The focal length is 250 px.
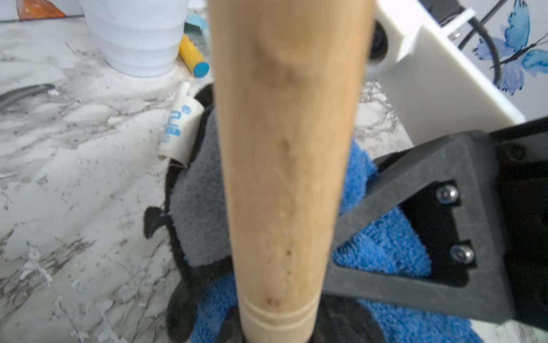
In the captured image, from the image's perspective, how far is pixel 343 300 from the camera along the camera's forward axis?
88mm

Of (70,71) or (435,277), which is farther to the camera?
(70,71)

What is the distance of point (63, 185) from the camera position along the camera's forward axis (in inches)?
8.70

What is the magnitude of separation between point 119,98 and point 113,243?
0.17 meters

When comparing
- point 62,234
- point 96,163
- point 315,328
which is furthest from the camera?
point 96,163

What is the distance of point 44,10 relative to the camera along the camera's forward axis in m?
0.36

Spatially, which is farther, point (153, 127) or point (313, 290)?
point (153, 127)

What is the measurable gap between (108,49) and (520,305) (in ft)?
1.30

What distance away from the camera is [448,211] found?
87 mm

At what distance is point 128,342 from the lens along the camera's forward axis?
0.17 metres

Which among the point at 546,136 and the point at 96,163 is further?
the point at 96,163

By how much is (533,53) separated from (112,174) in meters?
0.64

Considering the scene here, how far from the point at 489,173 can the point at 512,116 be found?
1.10 inches

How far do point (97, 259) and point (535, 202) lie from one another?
0.834 feet

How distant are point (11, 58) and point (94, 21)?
11.2 cm

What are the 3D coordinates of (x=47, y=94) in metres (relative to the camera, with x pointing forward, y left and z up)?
(0.275, 0.249, 0.079)

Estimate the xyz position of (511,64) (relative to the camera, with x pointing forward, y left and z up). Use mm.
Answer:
(451, -411, 173)

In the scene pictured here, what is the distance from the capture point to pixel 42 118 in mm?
255

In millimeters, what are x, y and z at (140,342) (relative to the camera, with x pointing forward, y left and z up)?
(175, 93, -111)

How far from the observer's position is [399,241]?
90 mm

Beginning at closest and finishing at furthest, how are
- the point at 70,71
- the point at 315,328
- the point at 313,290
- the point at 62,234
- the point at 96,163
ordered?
the point at 313,290 → the point at 315,328 → the point at 62,234 → the point at 96,163 → the point at 70,71

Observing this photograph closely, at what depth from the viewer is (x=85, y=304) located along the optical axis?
0.583ft

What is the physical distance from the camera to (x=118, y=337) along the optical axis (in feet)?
0.57
